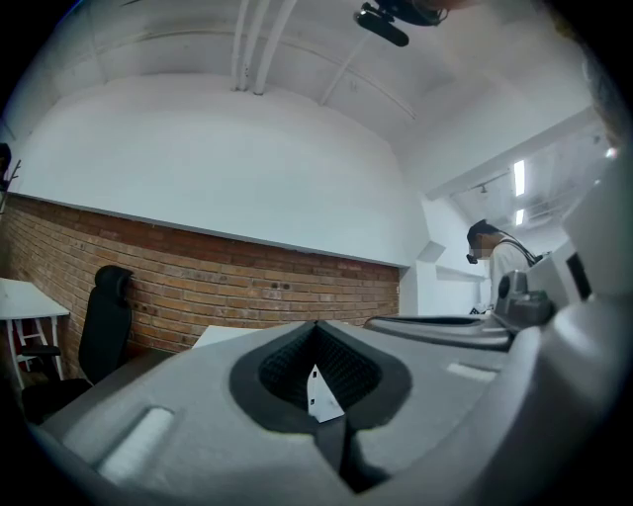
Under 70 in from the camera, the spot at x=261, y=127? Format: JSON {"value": true}
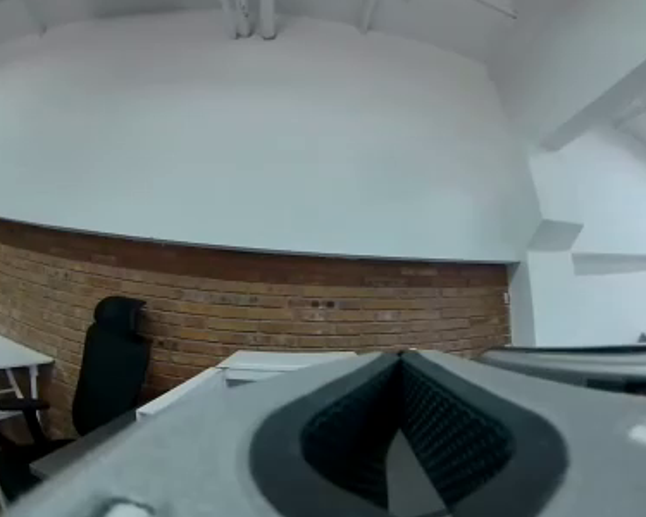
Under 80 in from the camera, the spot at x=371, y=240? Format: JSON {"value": true}
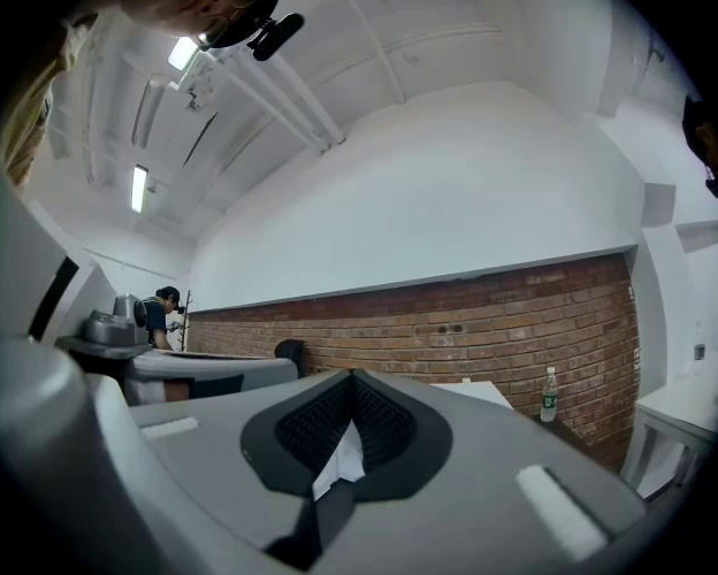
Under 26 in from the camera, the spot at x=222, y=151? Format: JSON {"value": false}
